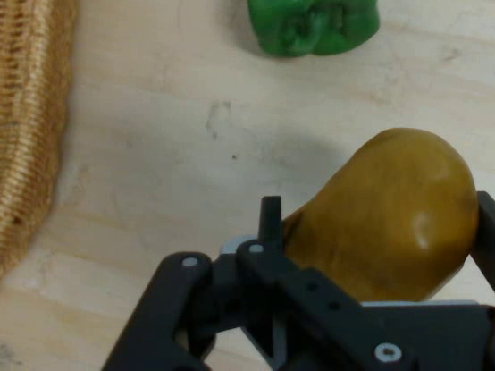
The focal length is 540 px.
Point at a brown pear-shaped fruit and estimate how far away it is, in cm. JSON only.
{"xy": [394, 211], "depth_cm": 16.7}
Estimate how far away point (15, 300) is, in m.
0.286
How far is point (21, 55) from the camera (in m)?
0.291
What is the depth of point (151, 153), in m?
0.298
